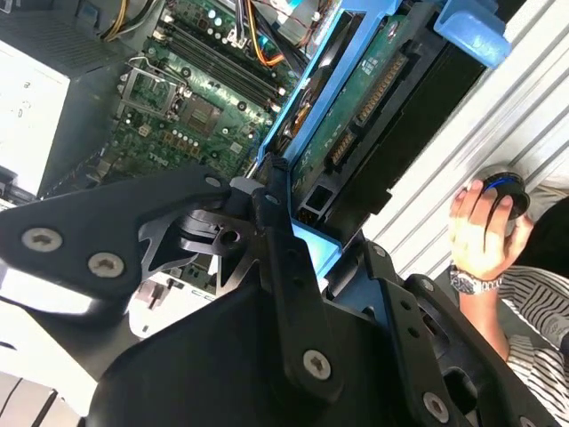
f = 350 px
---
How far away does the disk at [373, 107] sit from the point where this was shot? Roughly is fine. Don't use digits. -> One hundred eleven millimetres.
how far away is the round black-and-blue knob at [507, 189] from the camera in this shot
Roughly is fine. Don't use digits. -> Four hundred fifty-five millimetres.
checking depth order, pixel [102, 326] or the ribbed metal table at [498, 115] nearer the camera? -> Pixel [102, 326].
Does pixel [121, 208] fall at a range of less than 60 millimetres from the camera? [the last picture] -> Nope.
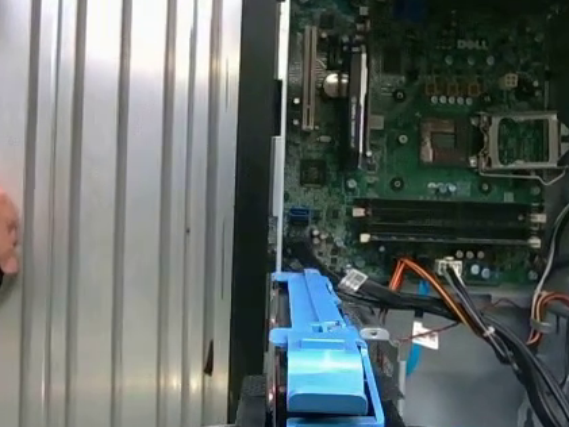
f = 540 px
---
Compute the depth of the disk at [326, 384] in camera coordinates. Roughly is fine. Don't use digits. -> One hundred eighteen millimetres.
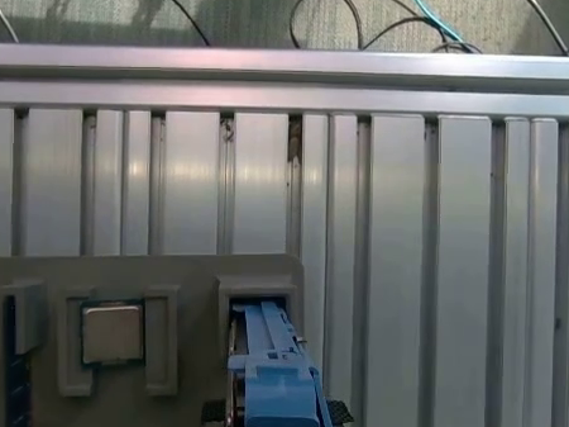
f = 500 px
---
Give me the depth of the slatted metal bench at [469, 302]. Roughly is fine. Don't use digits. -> Three hundred four millimetres.
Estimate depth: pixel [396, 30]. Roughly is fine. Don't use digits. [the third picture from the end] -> One hundred ten millimetres.
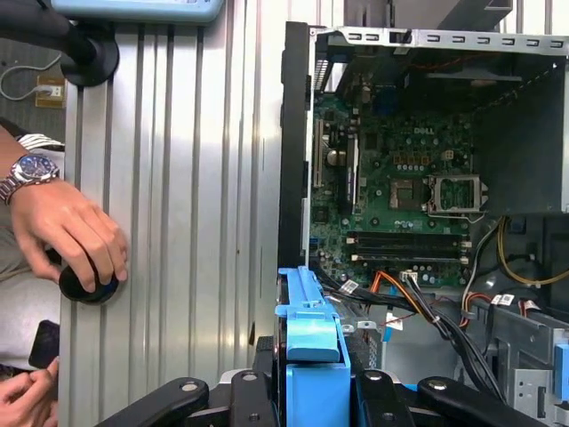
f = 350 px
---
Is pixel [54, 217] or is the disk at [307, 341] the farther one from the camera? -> Pixel [54, 217].
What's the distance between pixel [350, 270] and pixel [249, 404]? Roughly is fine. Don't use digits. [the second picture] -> Two hundred forty-seven millimetres.
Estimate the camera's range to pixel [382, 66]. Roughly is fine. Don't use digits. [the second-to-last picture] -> Three hundred one millimetres.
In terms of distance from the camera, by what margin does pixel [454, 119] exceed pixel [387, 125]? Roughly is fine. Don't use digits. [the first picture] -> Three hundred forty-four millimetres.
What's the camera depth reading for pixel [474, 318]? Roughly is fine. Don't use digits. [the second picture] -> Four hundred millimetres.
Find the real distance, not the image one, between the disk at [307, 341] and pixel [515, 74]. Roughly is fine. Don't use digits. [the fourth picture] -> Three hundred forty-three millimetres.
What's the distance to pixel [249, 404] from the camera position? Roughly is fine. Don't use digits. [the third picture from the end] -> One hundred thirty-five millimetres.
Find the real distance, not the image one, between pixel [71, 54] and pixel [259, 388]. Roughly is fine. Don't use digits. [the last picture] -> Four hundred ninety-four millimetres.
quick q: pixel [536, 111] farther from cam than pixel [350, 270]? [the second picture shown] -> Yep.
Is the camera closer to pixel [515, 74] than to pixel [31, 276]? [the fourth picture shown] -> Yep.
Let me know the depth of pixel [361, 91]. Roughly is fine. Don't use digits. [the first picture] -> One hundred fifteen millimetres.
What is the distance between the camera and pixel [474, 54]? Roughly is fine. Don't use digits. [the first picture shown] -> Ninety-five millimetres.
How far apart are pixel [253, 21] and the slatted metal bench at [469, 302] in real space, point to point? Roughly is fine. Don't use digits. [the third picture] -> Nine hundred ninety-five millimetres.
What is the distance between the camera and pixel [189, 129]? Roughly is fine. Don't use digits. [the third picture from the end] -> Four hundred sixty-seven millimetres.
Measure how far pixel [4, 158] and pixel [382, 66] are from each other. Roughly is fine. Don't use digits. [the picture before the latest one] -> Two hundred twenty-seven millimetres.
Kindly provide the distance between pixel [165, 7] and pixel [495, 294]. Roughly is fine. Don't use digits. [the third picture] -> One thousand forty-nine millimetres.
